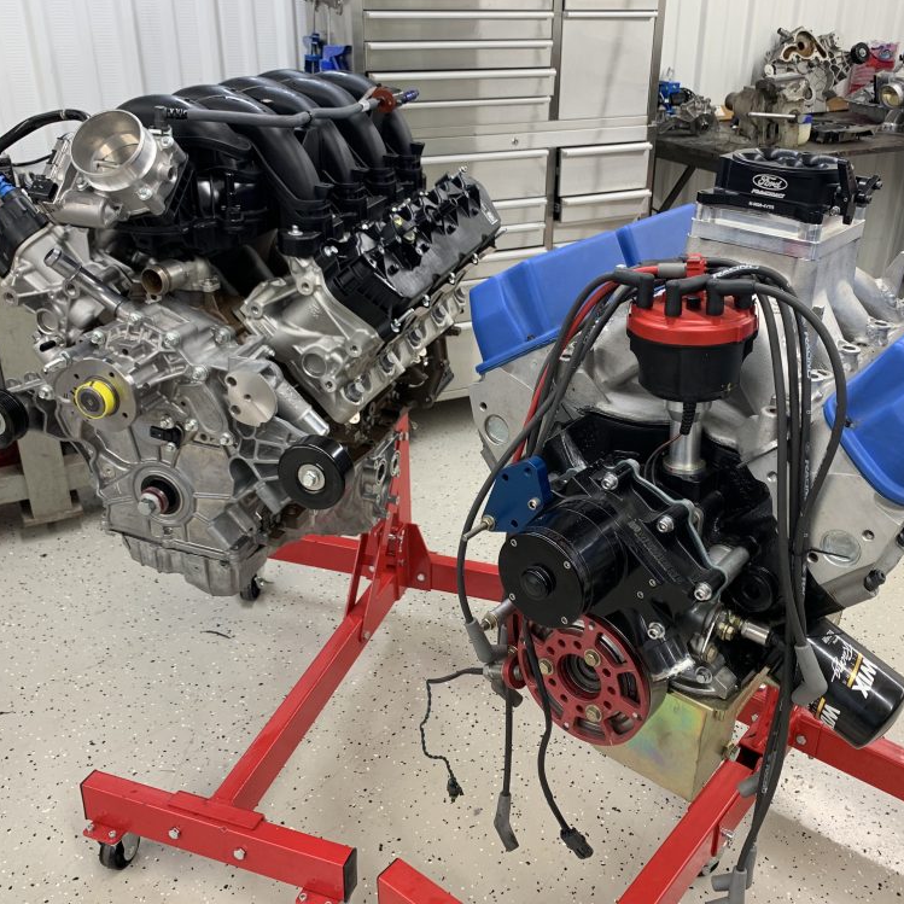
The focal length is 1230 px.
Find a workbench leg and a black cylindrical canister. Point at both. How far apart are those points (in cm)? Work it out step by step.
Workbench leg: pixel (34, 442), depth ~ 249.9 cm
Black cylindrical canister: pixel (855, 687), depth ~ 147.7 cm
Offset across the image ~ 139.9 cm
Depth offset = 249.9 - 147.7 = 102.2 cm
Total distance = sqrt(offset across the image**2 + depth offset**2) = sqrt(139.9**2 + 102.2**2) = 173.3 cm
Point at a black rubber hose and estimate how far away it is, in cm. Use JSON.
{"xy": [29, 130], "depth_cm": 184.1}
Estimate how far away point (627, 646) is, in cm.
143.6
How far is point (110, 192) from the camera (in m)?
1.563
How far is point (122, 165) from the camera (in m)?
1.543
